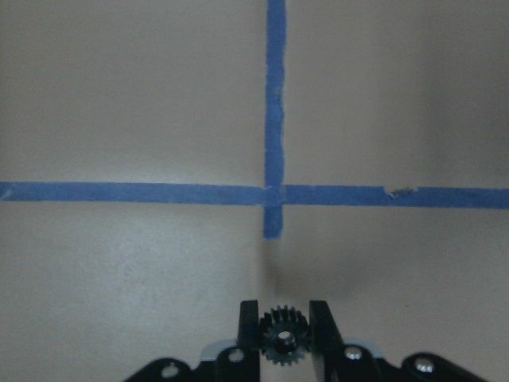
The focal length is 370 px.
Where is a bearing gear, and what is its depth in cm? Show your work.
Pixel: (283, 326)
Opposite edges: (262, 335), (308, 335)
Span in pixels = 308 - 262 = 46 px
True span ≈ 1.7 cm
Depth = focal length · true span / span in pixels = 370 · 1.7 / 46 = 13.7 cm
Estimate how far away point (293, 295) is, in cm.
18.7
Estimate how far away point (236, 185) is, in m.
0.19
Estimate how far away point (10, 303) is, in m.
0.20
